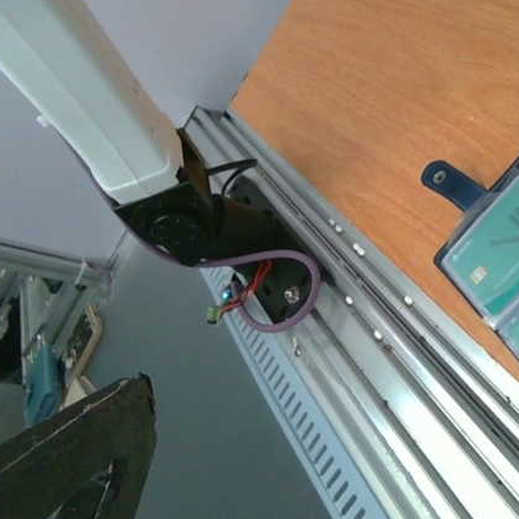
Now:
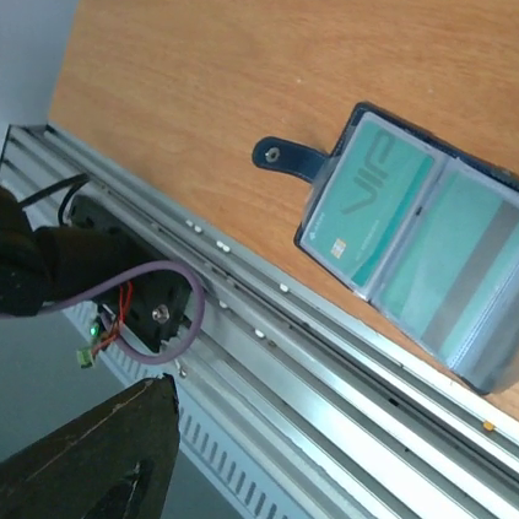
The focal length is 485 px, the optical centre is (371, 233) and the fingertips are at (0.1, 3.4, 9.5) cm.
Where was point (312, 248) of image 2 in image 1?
[452, 269]
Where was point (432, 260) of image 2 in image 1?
out of view
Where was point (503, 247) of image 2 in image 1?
out of view
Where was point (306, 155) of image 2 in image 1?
[466, 185]
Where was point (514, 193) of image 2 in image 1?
out of view
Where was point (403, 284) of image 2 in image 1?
out of view
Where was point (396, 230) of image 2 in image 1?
out of view
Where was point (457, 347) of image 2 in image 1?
out of view
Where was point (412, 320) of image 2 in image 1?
out of view
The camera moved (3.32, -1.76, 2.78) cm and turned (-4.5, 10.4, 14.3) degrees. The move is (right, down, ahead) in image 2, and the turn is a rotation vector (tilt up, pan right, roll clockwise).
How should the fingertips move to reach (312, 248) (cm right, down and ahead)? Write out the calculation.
Match in image 1: (452, 269)
Lens distortion: small
Corrected for the turn = (452, 269) rotated by (4.5, -10.4, -14.3) degrees = (366, 221)
Disparity in x = 366 - 312 = 54 px
Pixels from centre = 366 - 371 = -5 px
Depth = (focal length * move right - pixels from centre * move ahead) / disparity = (485 * 3.32 - (-5) * 2.78) / 54 = (1610.2 - (-13.9)) / 54 = 1624.1 / 54 = 30.1 cm
Right of the camera = (x - centre x) * depth / focal length = (312 - 371) * 30.1 / 485 = -3.7 cm
Down from the camera = (y - centre y) * depth / focal length = (248 - 233) * 30.1 / 485 = 0.9 cm
Offset = (right, down, depth) - fingertips = (-3.7, 0.9, 30.1) - (0.1, 3.4, 9.5) = (-3.8, -2.5, 20.6) cm
Between the fingers? no
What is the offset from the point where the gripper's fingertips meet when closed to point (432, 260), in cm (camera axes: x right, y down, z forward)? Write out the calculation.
Match in image 1: out of view, so can't triangulate
Estimated depth: about 25.8 cm
Right of the camera = (x - centre x) * depth / focal length = (432 - 371) * 25.8 / 485 = 3.2 cm
Down from the camera = (y - centre y) * depth / focal length = (260 - 233) * 25.8 / 485 = 1.4 cm
Offset = (right, down, depth) - fingertips = (3.2, 1.4, 25.8) - (0.1, 3.4, 9.5) = (3.1, -2.0, 16.3) cm
Between the fingers? no
